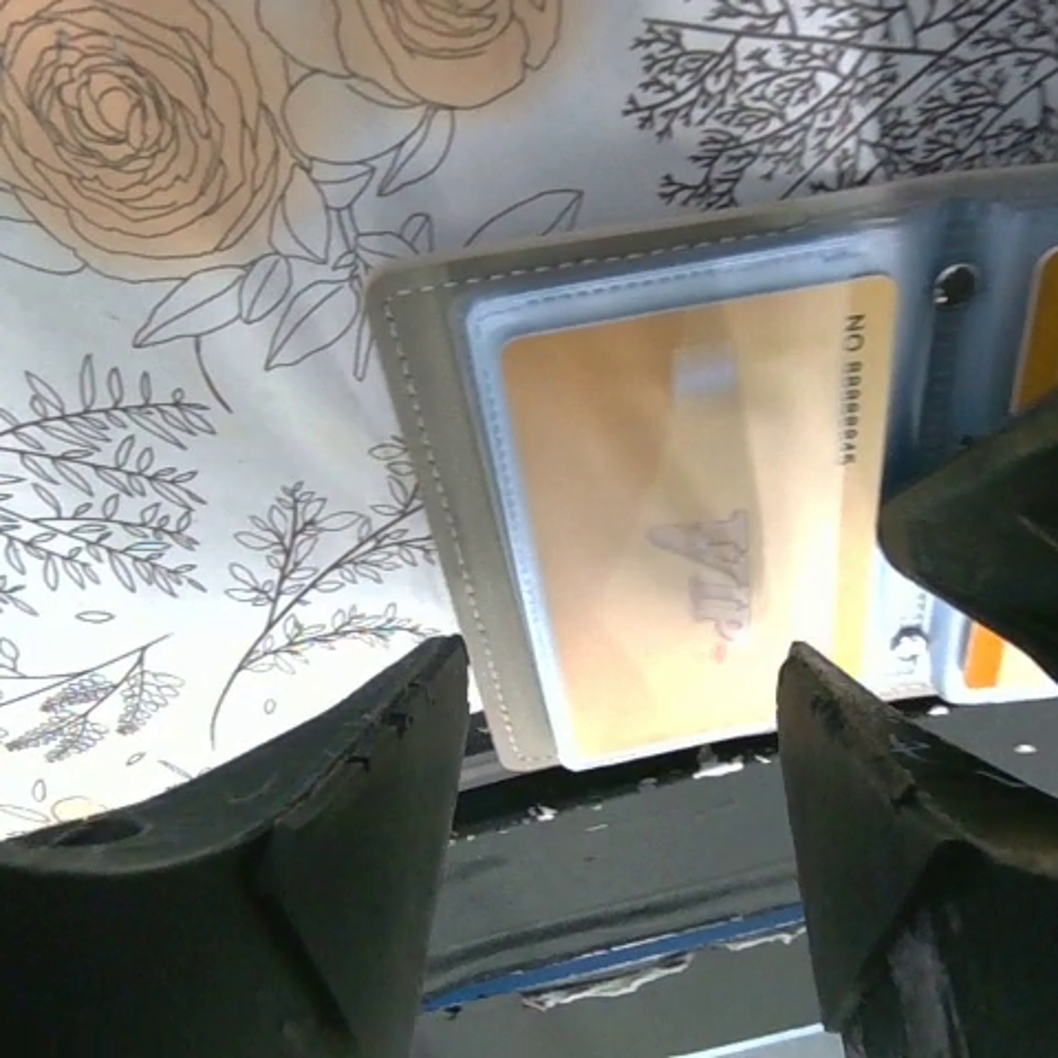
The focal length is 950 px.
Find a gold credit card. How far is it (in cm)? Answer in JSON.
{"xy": [693, 413], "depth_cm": 13.3}
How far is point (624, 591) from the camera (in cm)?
15.2
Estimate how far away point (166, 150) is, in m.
0.115
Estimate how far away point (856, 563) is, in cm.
15.6
